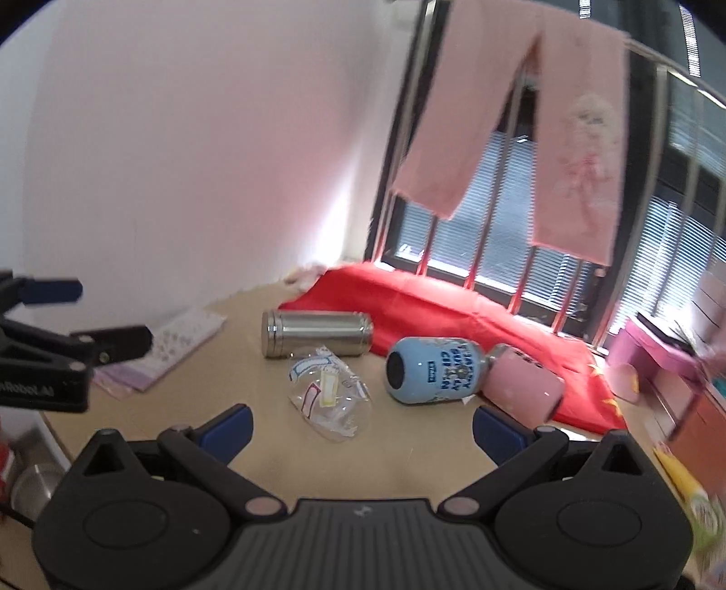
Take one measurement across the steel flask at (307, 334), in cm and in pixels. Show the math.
Real size ~ 15.3 cm
Endpoints: (261, 334), (372, 334)
Apparent size = 372 - 261 = 111 px
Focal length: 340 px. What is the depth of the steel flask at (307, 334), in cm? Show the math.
Distance from the camera = focal length * real size / apparent size = 340 * 15.3 / 111 = 46.9 cm
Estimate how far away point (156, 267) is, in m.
0.426
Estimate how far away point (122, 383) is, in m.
0.317
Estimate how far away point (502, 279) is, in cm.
84.1
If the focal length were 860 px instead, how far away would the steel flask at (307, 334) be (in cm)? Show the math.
Distance from the camera = focal length * real size / apparent size = 860 * 15.3 / 111 = 118.5 cm
